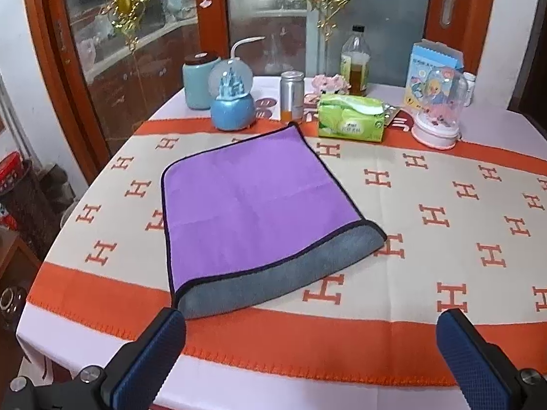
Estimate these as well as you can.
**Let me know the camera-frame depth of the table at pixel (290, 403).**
Approx. 27.9 cm.

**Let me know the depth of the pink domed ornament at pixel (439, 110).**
Approx. 55.9 cm.

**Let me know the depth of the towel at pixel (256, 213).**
Approx. 45.6 cm.

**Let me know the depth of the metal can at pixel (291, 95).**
Approx. 59.7 cm.

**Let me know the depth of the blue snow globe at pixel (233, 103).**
Approx. 57.8 cm.

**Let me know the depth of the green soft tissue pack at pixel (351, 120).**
Approx. 56.7 cm.

